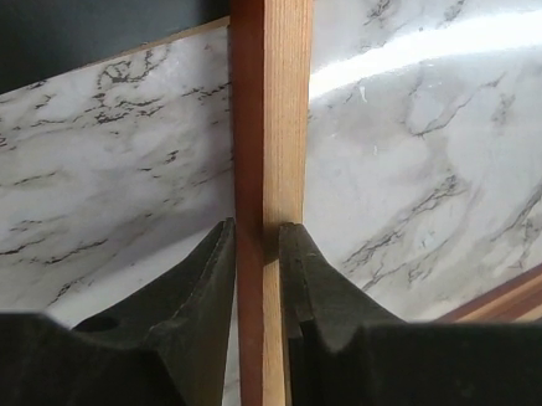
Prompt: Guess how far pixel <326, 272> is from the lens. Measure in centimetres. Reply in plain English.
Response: The depth of pixel <326, 272> is 10.2 cm.

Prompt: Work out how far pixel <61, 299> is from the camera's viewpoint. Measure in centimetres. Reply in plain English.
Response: The distance between the lens and pixel <61, 299> is 14.6 cm.

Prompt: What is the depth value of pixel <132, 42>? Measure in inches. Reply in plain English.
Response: The z-distance from the camera to pixel <132, 42> is 4.7 in.

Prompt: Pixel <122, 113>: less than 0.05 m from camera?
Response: no

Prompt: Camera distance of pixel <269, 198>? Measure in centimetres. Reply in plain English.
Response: The z-distance from the camera to pixel <269, 198> is 14.5 cm.

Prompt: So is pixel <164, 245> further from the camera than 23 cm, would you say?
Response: no

